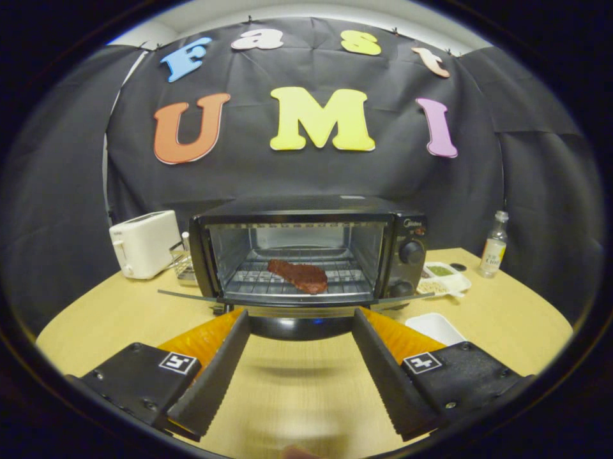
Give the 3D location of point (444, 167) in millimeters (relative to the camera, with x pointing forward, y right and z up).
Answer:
(603, 516, 269)

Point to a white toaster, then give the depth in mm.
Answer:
[145, 243], 375 mm

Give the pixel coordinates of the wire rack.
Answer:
(272, 281)

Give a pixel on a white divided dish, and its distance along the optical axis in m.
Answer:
(446, 277), 0.376 m

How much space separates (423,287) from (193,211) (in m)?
0.682

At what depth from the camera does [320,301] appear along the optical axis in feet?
0.968

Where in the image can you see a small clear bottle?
(494, 247)

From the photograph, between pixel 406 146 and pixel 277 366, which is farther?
pixel 406 146

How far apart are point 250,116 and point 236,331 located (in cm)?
67.5

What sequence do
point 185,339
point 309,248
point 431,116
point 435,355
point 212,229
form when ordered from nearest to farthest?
point 435,355, point 185,339, point 212,229, point 309,248, point 431,116

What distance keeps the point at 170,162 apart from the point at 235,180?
26.1 centimetres

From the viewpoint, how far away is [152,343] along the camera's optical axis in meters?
0.197

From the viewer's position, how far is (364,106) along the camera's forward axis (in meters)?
0.563

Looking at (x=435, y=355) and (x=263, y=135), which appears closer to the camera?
(x=435, y=355)

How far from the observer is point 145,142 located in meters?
0.503

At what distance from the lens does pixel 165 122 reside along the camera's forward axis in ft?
1.643

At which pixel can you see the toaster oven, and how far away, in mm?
(306, 252), 472 mm

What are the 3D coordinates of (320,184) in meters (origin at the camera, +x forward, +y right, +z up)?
(0.611, 0.044, 0.157)

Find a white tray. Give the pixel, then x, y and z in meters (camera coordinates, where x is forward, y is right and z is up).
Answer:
(436, 327), at (0.217, 0.189, -0.161)

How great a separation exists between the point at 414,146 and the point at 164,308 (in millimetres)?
874

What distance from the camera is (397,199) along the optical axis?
24.90 inches

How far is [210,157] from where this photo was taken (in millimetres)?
565

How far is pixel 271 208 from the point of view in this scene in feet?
0.946
